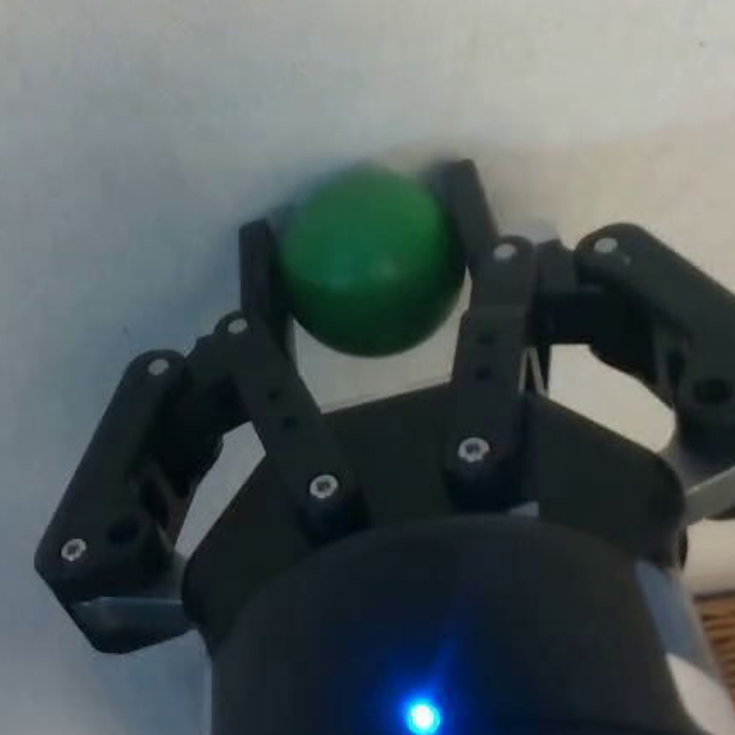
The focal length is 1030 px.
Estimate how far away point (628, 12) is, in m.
0.224
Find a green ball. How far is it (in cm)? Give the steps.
Location: (369, 246)
Opposite edges: (295, 315), (444, 216)
Size in the image = sqrt((444 - 295)**2 + (315 - 216)**2) = 179 px
Physical size ~ 4.0 cm
Distance = focal length * physical size / size in the image = 1030 * 4.0 / 179 = 23.0 cm
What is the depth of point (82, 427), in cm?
30.3
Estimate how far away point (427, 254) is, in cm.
22.3
